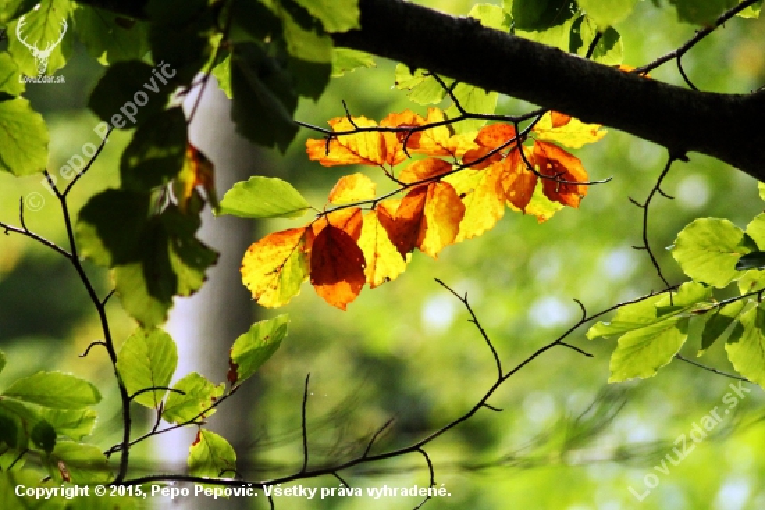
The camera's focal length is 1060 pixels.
(1) How wide is the orange leaf seen at column 337, row 267, so I know how far to open the claw? Give it in cm. Tell me briefly.
Solution: 4.2 centimeters, roughly.
(2) What's the minimum gripper opening that fits around the thin twig seen at column 305, row 425? Give it in cm. Tell me briefly.
Solution: 0.3 centimeters
(3) how long the backlit leaf seen at column 263, row 199 in real life
Give it in cm. Tell me briefly.
Solution: My estimate is 6.6 centimeters.
